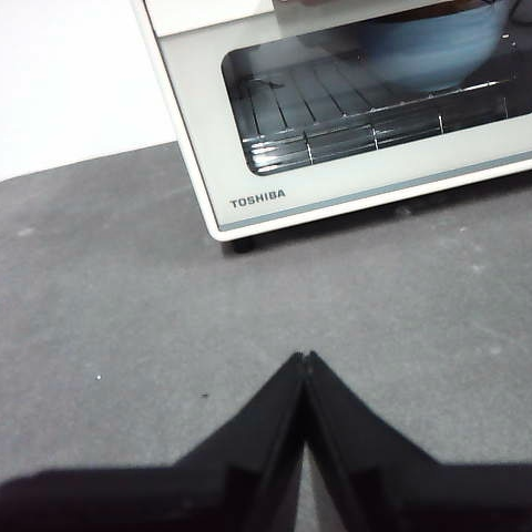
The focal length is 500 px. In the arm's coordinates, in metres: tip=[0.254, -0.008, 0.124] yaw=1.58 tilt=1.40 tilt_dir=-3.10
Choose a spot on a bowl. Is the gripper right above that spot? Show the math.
Bowl: at (428, 44)
Going straight down, the gripper lands: below the image
Offset right in the image ≈ 0.090 m
Offset up in the image ≈ 0.265 m
Image right, in the arm's axes = (cos(yaw), sin(yaw)) = (cos(1.58), sin(1.58)) = (-0.009, 1.000)
Image up, in the arm's axes = (-sin(yaw), cos(yaw)) = (-1.000, -0.009)
Move = offset right × image right + offset up × image up = 0.090 × (-0.009, 1.000) + 0.265 × (-1.000, -0.009) = (-0.266, 0.088) m
Target = tip + move = (0.254, -0.008) + (-0.266, 0.088) = (-0.012, 0.080) m
Length of the move = √((-0.266)² + 0.088²) = 0.280 m
Lined up (within 0.02 m)? 0.280 ≥ 0.02, so no
